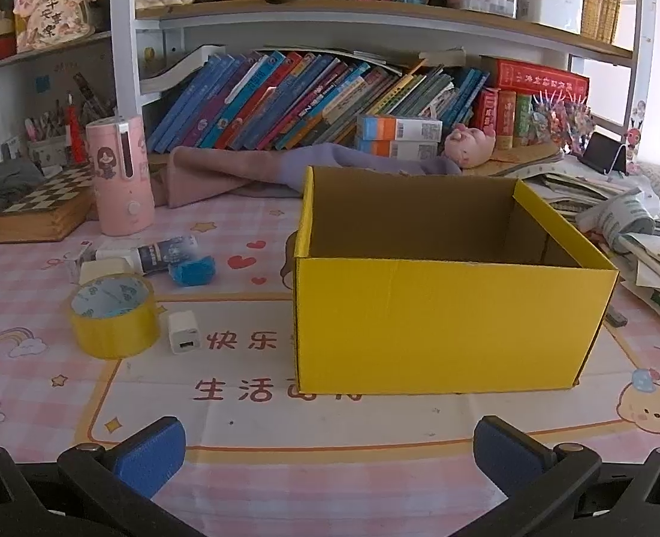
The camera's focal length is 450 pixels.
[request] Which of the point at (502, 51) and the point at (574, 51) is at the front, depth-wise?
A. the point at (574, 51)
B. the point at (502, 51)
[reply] A.
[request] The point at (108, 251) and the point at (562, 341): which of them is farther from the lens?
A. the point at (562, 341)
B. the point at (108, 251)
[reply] B.
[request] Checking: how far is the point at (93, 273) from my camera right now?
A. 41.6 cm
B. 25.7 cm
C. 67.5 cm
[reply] A.
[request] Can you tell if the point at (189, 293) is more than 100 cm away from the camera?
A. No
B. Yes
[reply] A.
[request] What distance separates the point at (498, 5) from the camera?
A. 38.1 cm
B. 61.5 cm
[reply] B.
